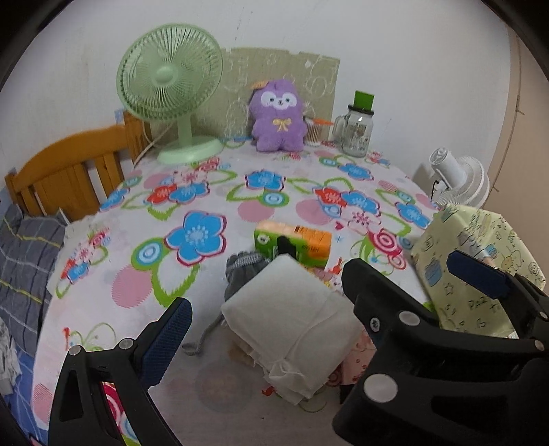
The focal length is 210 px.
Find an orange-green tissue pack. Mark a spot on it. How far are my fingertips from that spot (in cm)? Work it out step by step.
Where the fingertips would meet: pixel (276, 294), depth ~ 13.1 cm
Orange-green tissue pack: pixel (311, 243), depth ~ 18.6 cm
Forward = object depth - fingertip depth = 18.6 - 13.1 = 5.5 cm
Right of the fingertips ~ 3.1 cm
Down from the fingertips ~ -3.1 cm
Total distance = sqrt(forward**2 + right**2 + down**2) = sqrt(5.5**2 + 3.1**2 + (-3.1)**2) = 7.0 cm
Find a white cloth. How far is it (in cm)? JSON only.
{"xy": [300, 327], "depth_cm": 12.8}
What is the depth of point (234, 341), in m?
0.17
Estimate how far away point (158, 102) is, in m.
0.29
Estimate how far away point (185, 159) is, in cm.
43.0
